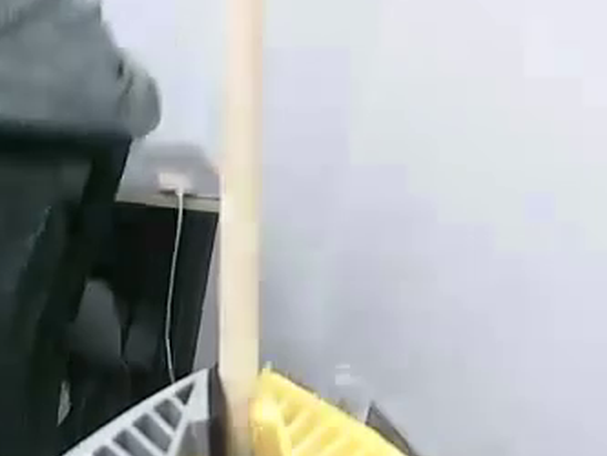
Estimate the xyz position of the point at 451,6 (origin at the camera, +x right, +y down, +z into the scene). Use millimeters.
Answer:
(229, -344, 1306)

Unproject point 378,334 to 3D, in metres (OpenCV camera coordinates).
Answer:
(0.132, 0.189, 1.466)

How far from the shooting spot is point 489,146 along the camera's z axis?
1214 millimetres

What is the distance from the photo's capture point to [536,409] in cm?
110.2

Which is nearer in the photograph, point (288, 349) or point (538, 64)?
point (538, 64)

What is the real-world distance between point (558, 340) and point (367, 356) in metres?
0.481

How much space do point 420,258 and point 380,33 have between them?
0.417m

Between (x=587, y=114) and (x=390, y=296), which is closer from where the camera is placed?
(x=587, y=114)

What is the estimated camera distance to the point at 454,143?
1.286 m

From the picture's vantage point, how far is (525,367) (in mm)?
1125

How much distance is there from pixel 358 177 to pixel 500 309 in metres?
0.449

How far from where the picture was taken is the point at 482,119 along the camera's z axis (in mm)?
1229

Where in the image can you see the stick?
[239,88]

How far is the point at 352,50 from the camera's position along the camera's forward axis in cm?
151.5

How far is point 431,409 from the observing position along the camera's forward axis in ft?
4.332

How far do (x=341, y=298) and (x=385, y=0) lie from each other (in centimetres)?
54.9

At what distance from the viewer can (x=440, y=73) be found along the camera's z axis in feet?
4.348
